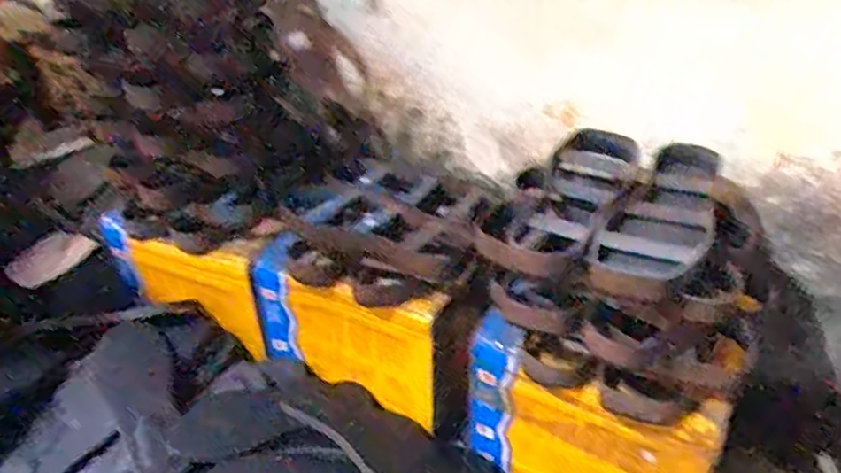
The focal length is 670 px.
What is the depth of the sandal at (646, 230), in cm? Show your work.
Edge pixels: (716, 152), (613, 294)
True span: about 16.8 cm
Span in the image = sqrt((716 - 613)^2 + (294 - 152)^2) = 175 px
Depth = focal length * true span / span in the image = 670 * 16.8 / 175 = 64.3 cm
